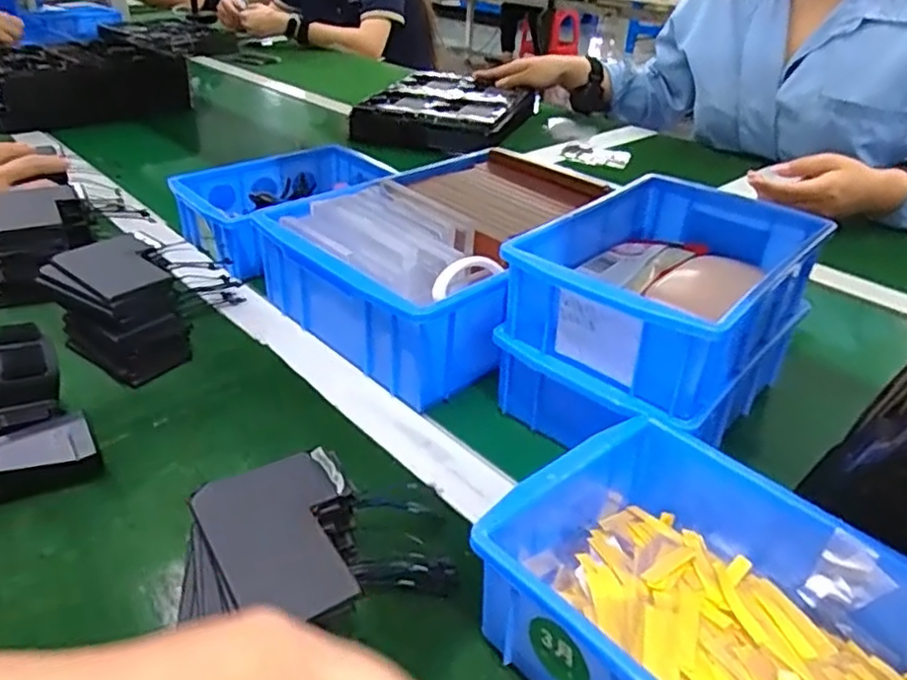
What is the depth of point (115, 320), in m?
0.447
